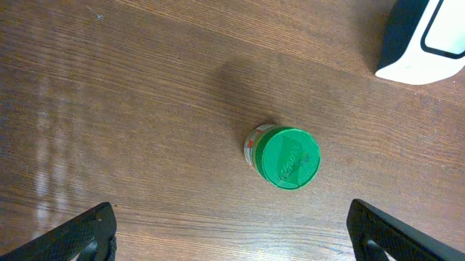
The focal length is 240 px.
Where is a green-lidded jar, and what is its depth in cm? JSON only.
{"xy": [287, 156], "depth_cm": 24.3}
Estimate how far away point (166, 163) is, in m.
0.30
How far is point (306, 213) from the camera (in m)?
0.34
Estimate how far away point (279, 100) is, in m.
0.33
